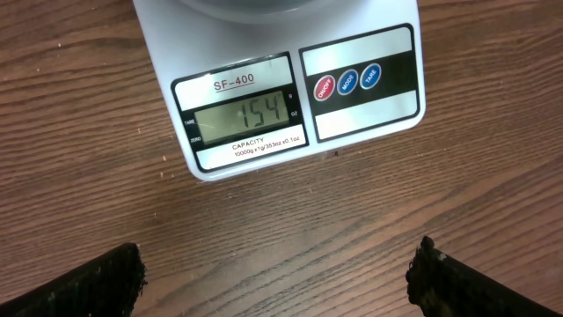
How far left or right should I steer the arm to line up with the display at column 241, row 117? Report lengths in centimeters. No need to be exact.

left: 2 centimeters

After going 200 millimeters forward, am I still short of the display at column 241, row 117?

no

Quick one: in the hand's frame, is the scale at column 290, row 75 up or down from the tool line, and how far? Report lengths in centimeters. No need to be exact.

up: 4 centimeters

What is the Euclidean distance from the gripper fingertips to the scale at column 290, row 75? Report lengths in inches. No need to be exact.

4 inches

